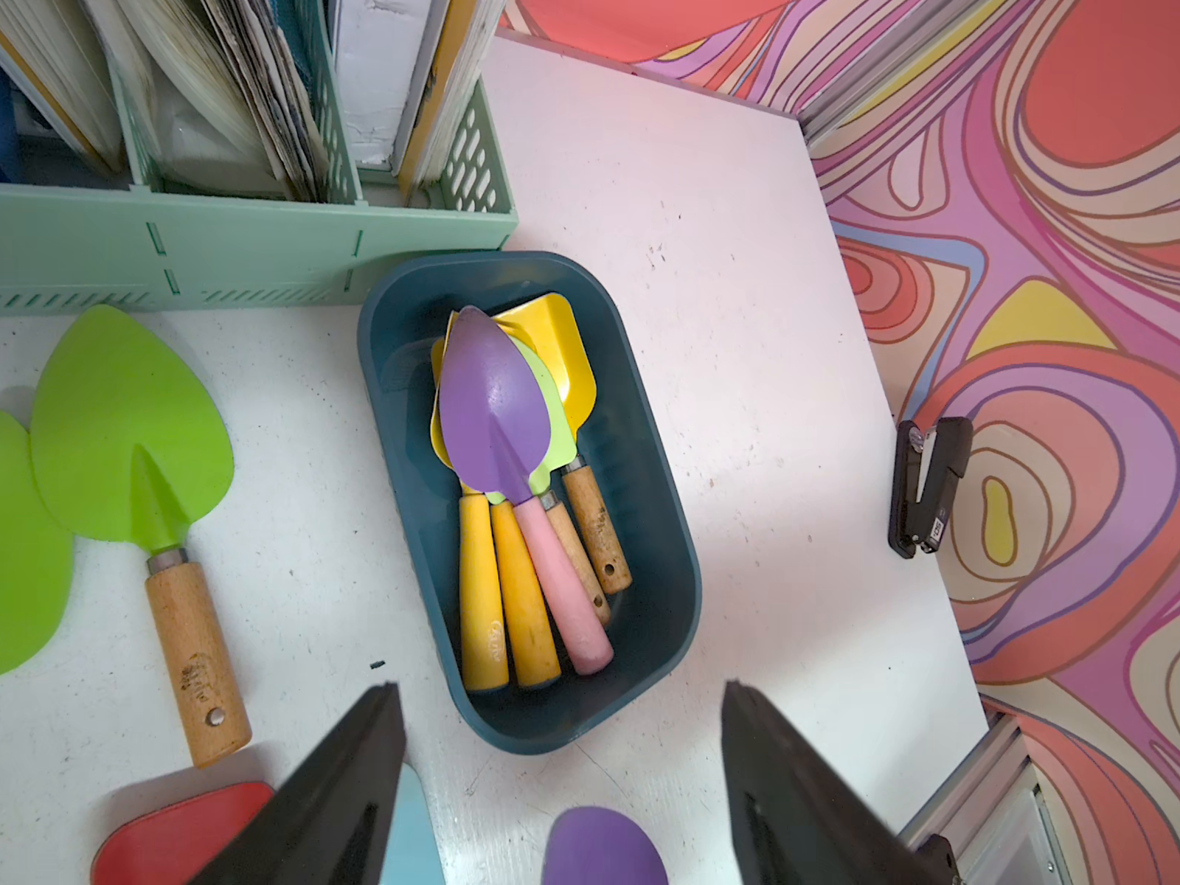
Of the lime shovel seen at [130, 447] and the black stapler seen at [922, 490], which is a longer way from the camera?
Of the lime shovel seen at [130, 447] and the black stapler seen at [922, 490], the camera is farther from the black stapler.
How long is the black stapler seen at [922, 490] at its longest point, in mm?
A ruler laid along the black stapler seen at [922, 490] would read about 139 mm.
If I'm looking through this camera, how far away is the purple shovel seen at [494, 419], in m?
Along the camera's viewing axis, the purple shovel seen at [494, 419] is 0.28 m out.
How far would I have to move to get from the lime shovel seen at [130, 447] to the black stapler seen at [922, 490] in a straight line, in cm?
The lime shovel seen at [130, 447] and the black stapler seen at [922, 490] are 67 cm apart.
